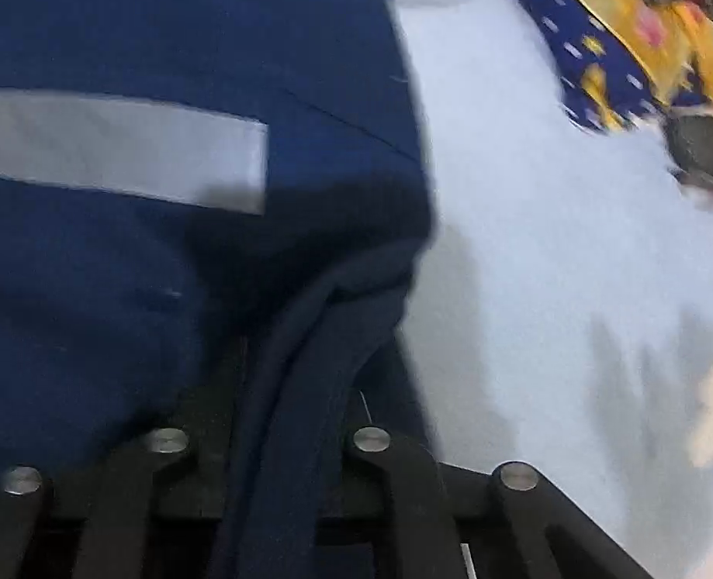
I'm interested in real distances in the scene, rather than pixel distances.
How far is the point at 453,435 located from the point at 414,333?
4.1cm

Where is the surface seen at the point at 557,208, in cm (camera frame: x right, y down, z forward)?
(11.5, -4.2, 25.2)

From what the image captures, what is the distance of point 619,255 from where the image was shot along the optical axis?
0.265m

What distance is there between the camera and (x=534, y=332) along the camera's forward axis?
0.206m

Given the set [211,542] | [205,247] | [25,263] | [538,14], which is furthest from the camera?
[538,14]

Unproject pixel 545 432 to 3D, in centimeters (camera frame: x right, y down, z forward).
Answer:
(8.3, 6.2, 18.9)

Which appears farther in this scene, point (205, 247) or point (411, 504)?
point (205, 247)

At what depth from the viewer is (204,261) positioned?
112 millimetres

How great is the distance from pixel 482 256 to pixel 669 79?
0.290 metres

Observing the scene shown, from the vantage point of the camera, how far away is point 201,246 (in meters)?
0.112

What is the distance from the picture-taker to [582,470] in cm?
19.1

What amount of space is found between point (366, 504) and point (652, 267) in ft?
0.940

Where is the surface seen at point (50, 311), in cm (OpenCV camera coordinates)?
(-6.7, 0.7, 9.1)

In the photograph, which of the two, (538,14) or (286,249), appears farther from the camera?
(538,14)

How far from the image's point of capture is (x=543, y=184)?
0.834 ft

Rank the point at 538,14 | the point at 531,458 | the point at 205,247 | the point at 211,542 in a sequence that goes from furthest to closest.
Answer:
the point at 538,14 > the point at 531,458 > the point at 205,247 > the point at 211,542

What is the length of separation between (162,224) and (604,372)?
0.217 meters

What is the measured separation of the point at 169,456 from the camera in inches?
2.81

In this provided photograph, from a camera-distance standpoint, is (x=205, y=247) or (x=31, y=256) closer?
(x=31, y=256)

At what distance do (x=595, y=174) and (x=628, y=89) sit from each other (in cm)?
10.2

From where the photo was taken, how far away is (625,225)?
28.2 cm

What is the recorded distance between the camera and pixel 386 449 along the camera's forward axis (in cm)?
8.1

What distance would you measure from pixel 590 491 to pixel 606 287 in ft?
0.370
